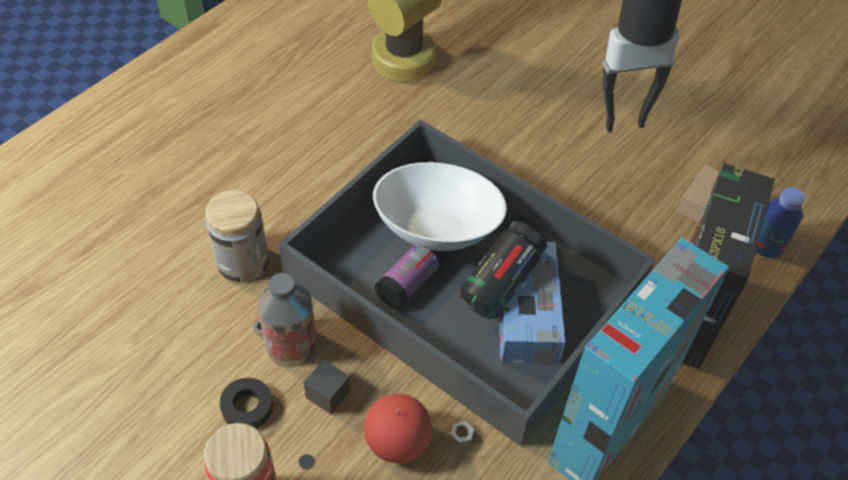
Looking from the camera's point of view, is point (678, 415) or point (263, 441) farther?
point (678, 415)

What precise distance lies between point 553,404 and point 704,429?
98.3 centimetres

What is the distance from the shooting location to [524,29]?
1.622 m

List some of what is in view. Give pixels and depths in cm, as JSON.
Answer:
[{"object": "bottle", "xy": [408, 275], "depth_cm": 124.7}, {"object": "bowl", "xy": [439, 205], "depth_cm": 133.2}]

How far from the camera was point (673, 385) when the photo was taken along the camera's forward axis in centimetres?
121.1

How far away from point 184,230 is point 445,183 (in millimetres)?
380

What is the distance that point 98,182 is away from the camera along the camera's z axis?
54.67 inches

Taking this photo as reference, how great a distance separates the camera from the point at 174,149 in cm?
143.2

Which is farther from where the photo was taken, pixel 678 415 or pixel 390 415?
pixel 678 415

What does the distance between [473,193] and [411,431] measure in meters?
0.384

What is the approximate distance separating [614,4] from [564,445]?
901mm

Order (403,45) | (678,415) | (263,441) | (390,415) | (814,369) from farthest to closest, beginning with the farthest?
(814,369)
(403,45)
(678,415)
(390,415)
(263,441)

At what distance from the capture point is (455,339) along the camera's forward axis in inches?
48.81

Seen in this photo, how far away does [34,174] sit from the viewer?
4.574 feet

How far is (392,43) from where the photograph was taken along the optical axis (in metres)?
1.504

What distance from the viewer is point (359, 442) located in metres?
1.151

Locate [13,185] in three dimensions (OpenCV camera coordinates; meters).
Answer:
(-0.606, -0.080, 1.380)

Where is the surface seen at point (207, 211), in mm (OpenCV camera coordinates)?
(-280, -37, 1208)
